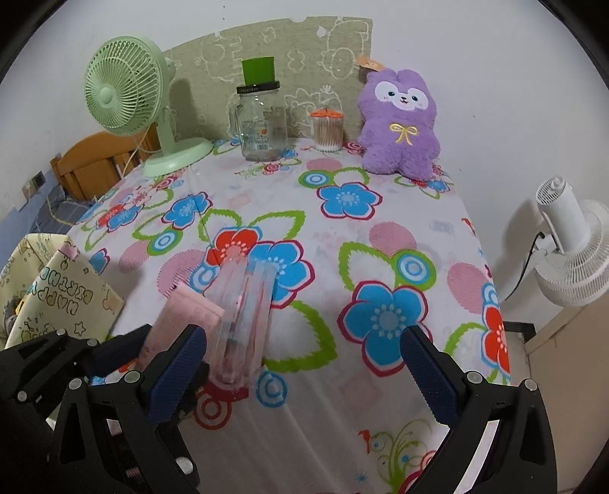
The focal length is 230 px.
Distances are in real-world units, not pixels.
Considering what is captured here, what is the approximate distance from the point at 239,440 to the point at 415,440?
11.7 centimetres

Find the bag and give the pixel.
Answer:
[61,293]

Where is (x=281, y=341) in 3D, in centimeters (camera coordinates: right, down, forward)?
(-1.6, 6.0, 16.8)

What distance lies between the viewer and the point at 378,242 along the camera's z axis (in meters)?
0.234

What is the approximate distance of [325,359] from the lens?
156 mm

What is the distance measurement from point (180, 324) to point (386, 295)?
0.161 m

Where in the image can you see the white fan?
(571, 250)

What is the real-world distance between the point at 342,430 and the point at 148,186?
1.570 ft

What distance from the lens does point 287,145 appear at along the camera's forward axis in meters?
0.429

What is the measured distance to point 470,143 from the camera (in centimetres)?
35.9

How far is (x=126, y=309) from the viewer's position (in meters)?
0.186

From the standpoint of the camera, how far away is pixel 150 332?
0.122m

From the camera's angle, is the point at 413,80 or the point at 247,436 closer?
the point at 247,436

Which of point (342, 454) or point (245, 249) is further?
point (245, 249)

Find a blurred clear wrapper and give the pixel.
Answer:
(243, 315)

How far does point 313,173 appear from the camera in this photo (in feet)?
1.115

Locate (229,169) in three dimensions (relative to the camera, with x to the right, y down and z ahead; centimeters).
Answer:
(-12.5, -15.7, 37.0)

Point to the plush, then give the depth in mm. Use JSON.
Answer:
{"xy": [399, 125], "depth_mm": 288}

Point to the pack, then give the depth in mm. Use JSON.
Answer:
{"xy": [182, 315], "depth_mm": 132}

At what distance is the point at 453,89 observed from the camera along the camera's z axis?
0.962ft

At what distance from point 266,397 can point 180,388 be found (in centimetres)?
7.6
